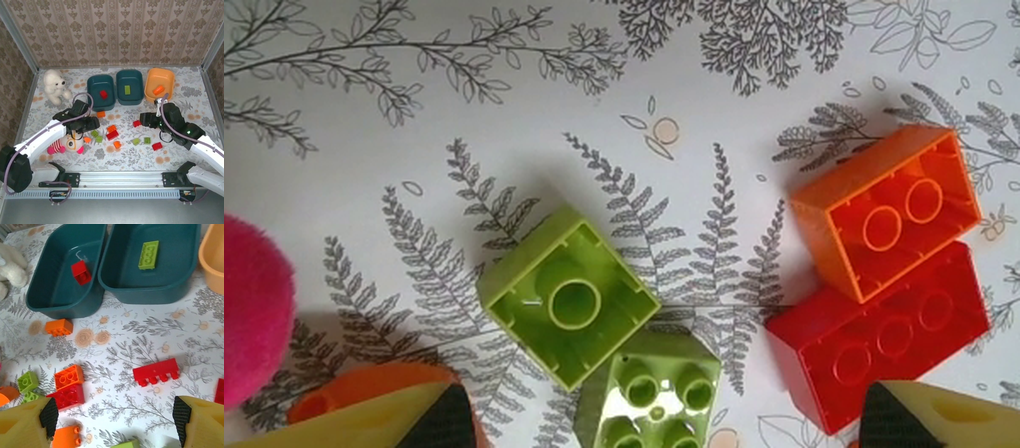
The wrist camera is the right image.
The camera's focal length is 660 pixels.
How far away from the viewer does the red lego at (x=878, y=335) sit in meters? Number only. Answer: 0.193
Measure the width of the orange lego at (x=894, y=212) from the image. Use meters. Number only. Answer: 0.035
What would a ruler say the orange lego at (x=894, y=212) is, lengthwise in meters? Number only. Answer: 0.051
Say the depth of the orange lego at (x=894, y=212). Use meters. Number only. Answer: 0.187
Estimate the distance that separates the red lego at (x=878, y=335) and the orange lego at (x=894, y=212). Use meters. Number only. Answer: 0.037
